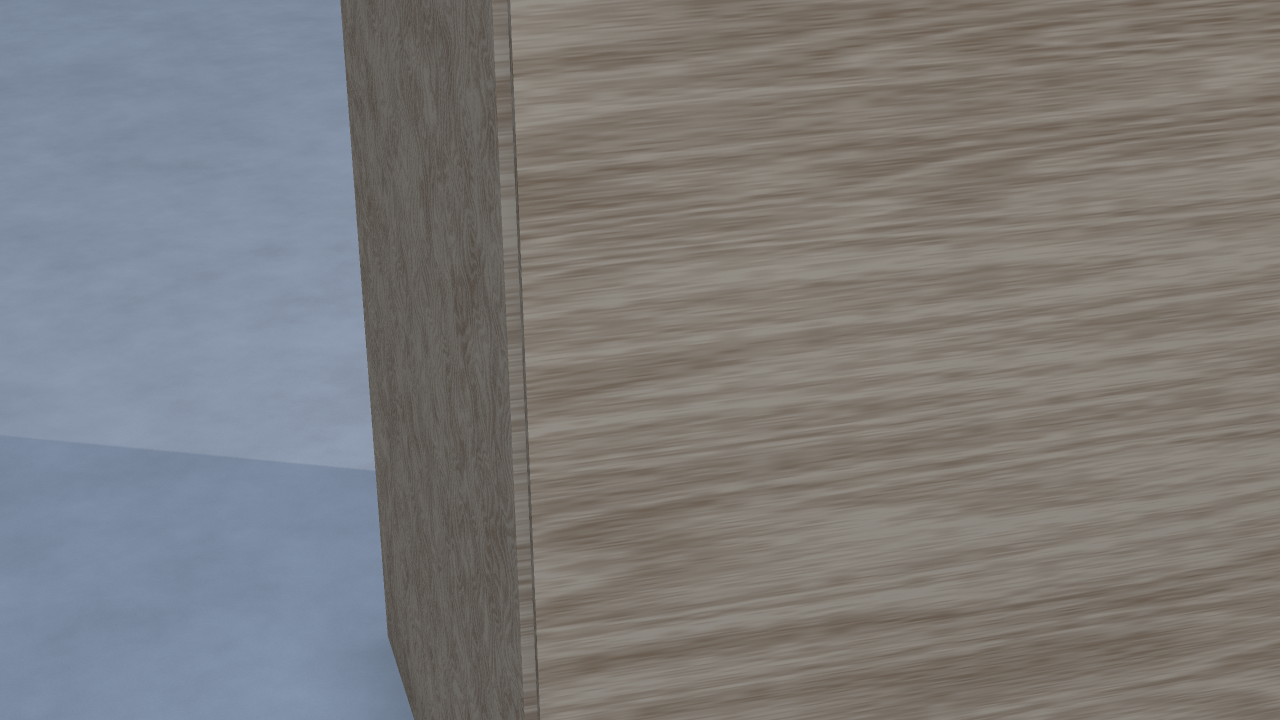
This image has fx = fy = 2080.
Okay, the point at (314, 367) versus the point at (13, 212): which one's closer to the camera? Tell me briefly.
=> I'd say the point at (314, 367).
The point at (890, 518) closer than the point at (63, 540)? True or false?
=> True
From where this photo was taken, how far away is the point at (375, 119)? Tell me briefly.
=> About 730 millimeters.
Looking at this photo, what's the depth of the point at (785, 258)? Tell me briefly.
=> Somewhere near 538 millimeters.
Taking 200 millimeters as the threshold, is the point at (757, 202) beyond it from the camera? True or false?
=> True
